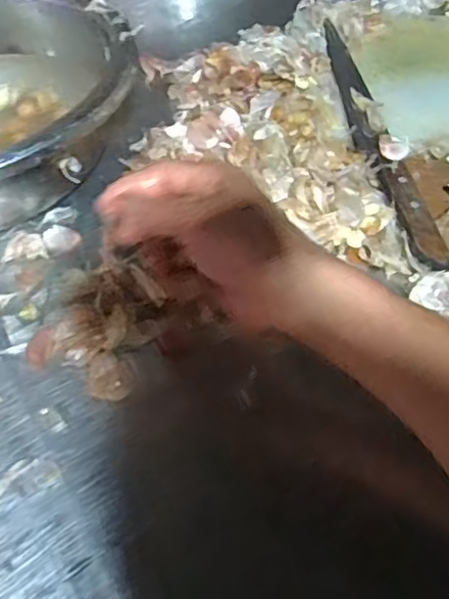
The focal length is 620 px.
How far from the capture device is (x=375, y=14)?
0.65 metres

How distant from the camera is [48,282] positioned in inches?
19.45

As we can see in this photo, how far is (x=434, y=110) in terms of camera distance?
0.56 m

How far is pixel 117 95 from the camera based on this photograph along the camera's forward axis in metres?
0.47

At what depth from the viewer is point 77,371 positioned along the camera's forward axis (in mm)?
444

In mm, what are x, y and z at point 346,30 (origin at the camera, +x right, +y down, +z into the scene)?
(130, -293, 630)

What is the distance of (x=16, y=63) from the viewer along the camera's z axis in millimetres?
629

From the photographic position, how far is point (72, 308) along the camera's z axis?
1.539 ft

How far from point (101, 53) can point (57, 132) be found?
14.4cm

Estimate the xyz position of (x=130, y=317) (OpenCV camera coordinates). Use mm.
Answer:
(-62, 8, 454)

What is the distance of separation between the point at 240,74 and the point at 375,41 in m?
0.16

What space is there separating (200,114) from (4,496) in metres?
0.30

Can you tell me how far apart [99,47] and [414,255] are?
33.0 centimetres

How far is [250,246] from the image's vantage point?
0.34 m

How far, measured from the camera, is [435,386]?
0.33 metres

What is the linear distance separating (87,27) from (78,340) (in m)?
0.28

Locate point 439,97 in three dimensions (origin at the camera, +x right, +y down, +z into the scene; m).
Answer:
(0.213, -0.199, 0.573)
